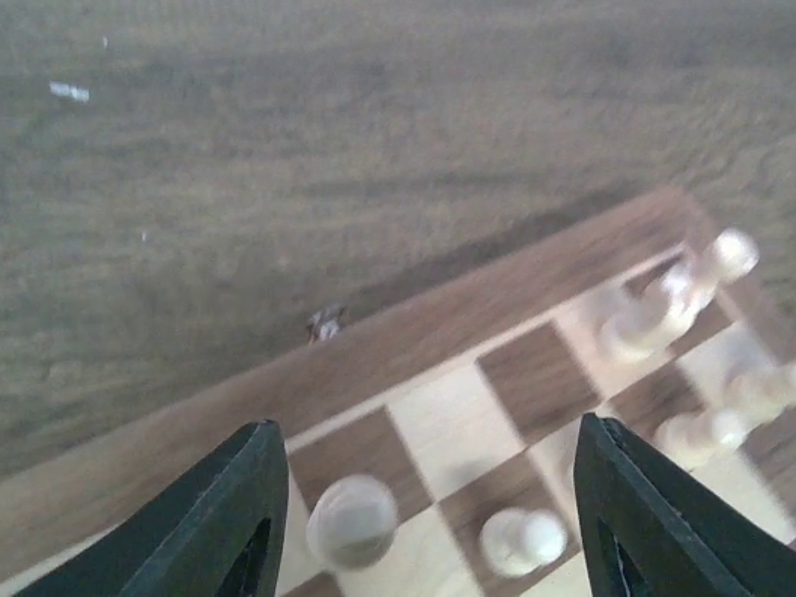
How far off are the gripper fingertips from the pawn @ 521,540? Roughly is fine.
About 2 in
Is the board @ 455,394 less than 2 in away from the gripper tips or not? (yes/no)
No
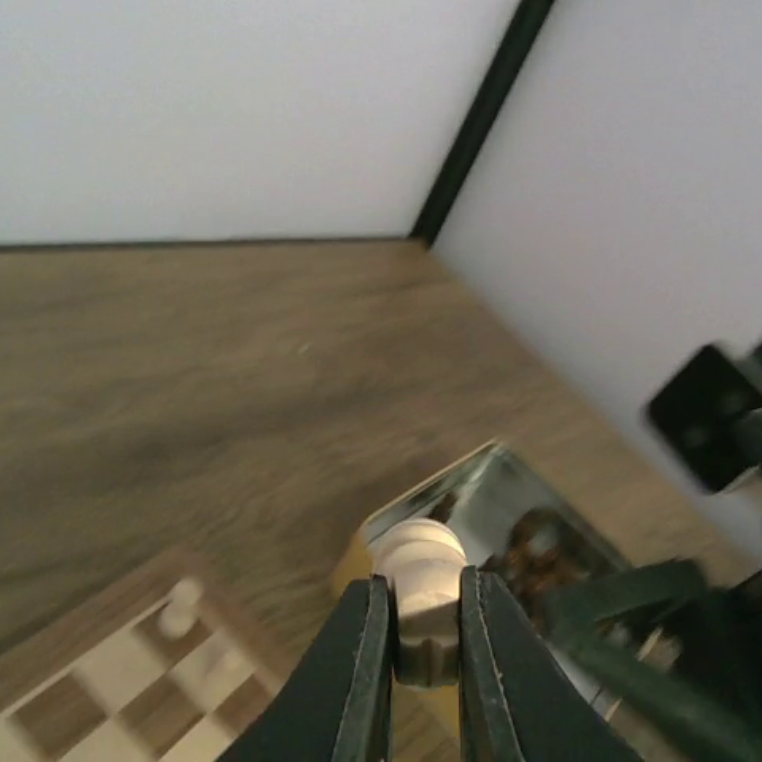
How far off are the gripper fingertips from the board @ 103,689? Roughly is fine.
About 11 in
Is the pawn @ 178,618 less than 16 in away from the gripper tips or not? (yes/no)
Yes
